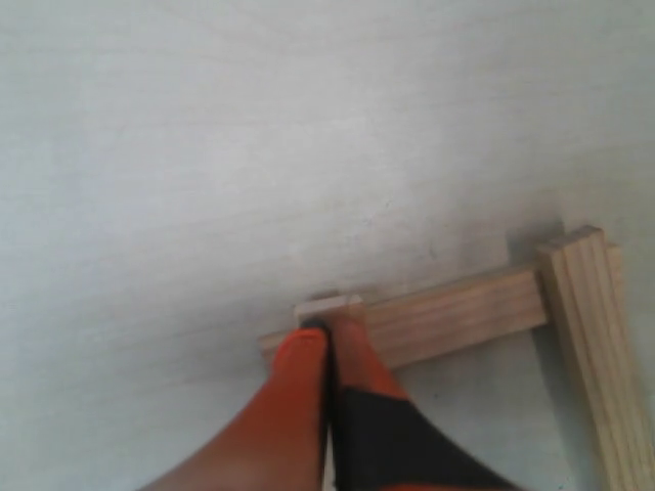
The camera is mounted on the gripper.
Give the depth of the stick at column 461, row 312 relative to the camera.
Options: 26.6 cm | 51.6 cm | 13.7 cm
13.7 cm
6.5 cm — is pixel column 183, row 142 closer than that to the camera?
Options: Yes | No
No
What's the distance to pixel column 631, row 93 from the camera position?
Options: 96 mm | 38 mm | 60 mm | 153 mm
153 mm
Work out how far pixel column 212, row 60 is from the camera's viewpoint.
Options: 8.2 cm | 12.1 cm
12.1 cm
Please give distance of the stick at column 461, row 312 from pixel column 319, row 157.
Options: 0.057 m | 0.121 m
0.057 m
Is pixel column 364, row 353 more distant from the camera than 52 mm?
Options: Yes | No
Yes
